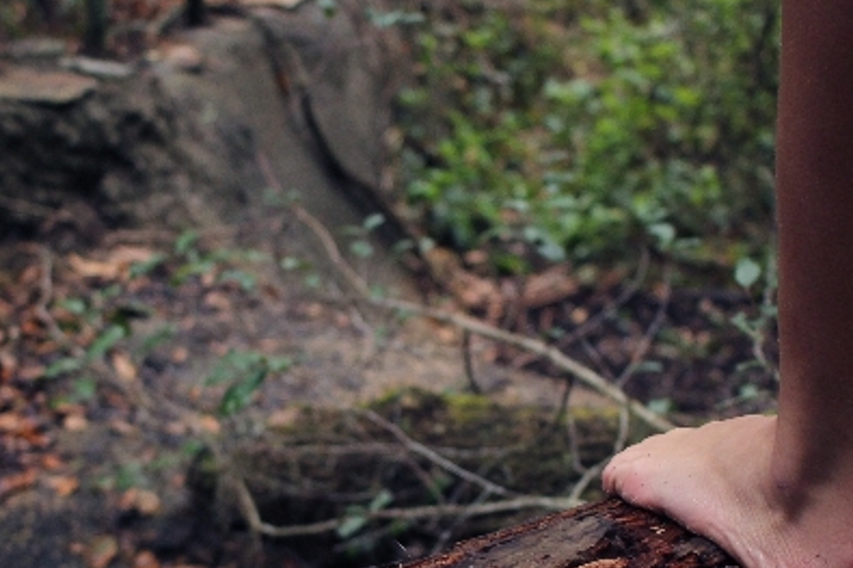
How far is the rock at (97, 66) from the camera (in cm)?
452.3
